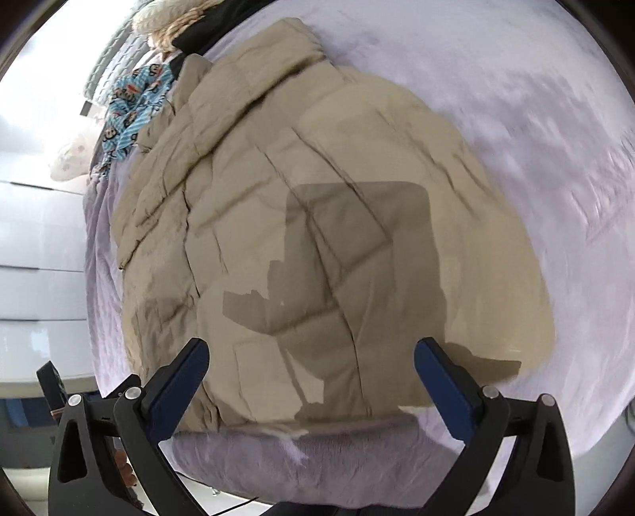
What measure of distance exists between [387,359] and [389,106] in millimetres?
175

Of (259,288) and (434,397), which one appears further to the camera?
(259,288)

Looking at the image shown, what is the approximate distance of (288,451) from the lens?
17.3cm

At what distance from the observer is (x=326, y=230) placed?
165 mm

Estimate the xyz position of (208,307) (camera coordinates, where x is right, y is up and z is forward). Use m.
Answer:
(-0.102, -0.028, 0.218)

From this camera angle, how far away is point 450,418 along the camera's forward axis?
7.0 centimetres

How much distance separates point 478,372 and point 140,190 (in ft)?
1.699

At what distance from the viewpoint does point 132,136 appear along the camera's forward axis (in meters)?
0.475

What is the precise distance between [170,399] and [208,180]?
249 millimetres

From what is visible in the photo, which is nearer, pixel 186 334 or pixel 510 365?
pixel 510 365

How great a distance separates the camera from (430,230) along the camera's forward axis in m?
0.129

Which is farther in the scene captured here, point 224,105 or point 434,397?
point 224,105

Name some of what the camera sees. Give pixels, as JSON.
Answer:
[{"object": "cloth", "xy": [135, 106]}]

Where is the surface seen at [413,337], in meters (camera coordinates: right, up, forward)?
(0.053, -0.033, 0.126)

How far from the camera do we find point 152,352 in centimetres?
27.5

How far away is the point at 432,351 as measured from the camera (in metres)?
0.093

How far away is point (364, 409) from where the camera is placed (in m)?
0.134

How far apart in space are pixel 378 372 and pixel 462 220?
0.322ft
